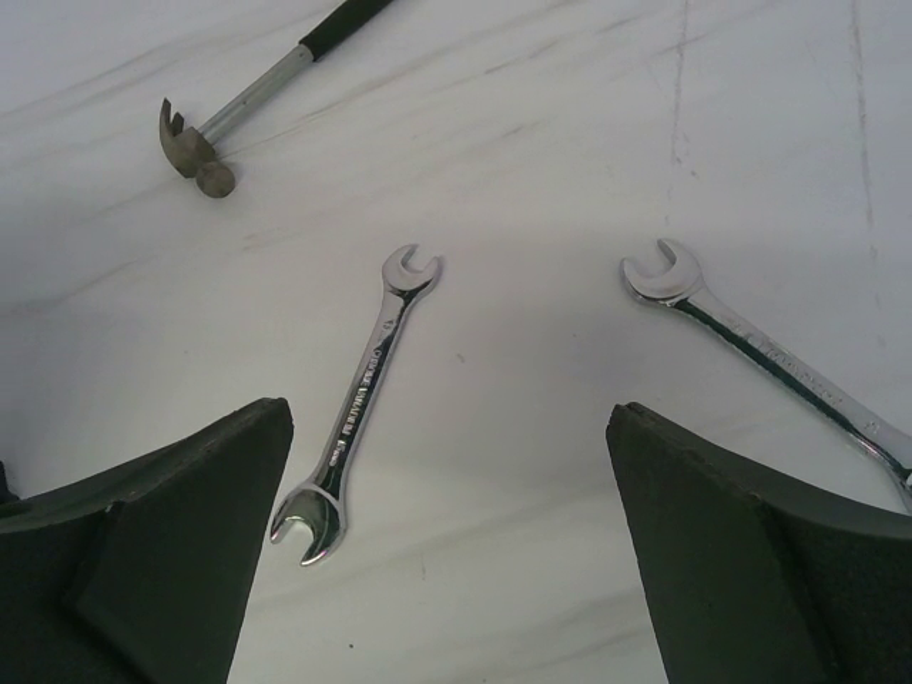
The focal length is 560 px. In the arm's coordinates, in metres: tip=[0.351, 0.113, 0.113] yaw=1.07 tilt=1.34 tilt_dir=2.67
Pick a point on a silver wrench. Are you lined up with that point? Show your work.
Silver wrench: at (315, 505)
Going straight down, the gripper lands at: (482, 491)
Gap right in the picture ≈ -0.073 m
Gap up in the picture ≈ -0.004 m
Picture right, in the arm's axes = (cos(yaw), sin(yaw)) = (cos(1.07), sin(1.07)) = (0.480, 0.877)
Picture up, in the arm's axes = (-sin(yaw), cos(yaw)) = (-0.877, 0.480)
Move = gap right · picture right + gap up · picture up = -0.073 · (0.480, 0.877) + (-0.004) · (-0.877, 0.480) = (-0.032, -0.066) m
Target = tip + move = (0.351, 0.113) + (-0.032, -0.066) = (0.319, 0.047) m
Length of the move = √((-0.032)² + (-0.066)²) = 0.073 m
Lined up (within 0.02 m)? 0.073 ≥ 0.02, so no
